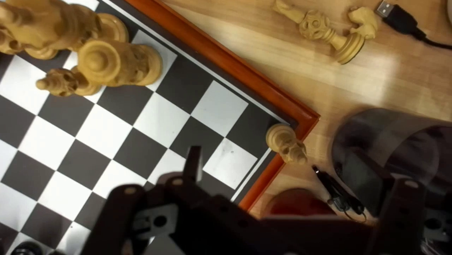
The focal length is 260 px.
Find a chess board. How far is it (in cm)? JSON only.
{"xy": [104, 122], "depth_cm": 24.6}
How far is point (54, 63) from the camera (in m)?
0.23
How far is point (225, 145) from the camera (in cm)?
25.5
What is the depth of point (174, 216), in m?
0.11
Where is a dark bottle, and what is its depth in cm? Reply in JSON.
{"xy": [357, 128], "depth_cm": 25.6}
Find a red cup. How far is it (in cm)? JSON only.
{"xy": [298, 202], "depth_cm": 26.5}
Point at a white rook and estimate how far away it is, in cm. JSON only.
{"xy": [111, 63], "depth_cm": 13.7}
